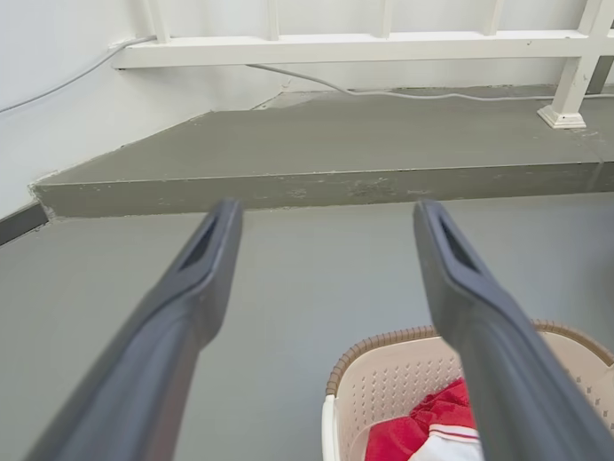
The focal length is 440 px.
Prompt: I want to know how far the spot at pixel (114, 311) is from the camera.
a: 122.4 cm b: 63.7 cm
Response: b

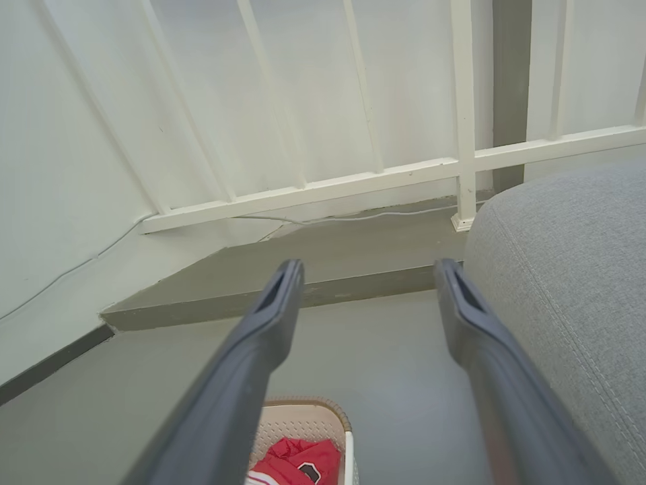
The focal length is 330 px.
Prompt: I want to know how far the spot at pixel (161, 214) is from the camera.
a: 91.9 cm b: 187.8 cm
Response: a

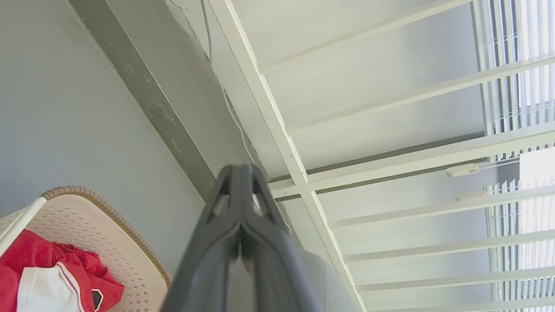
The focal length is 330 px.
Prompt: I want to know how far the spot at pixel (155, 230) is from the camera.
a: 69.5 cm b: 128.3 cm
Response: a

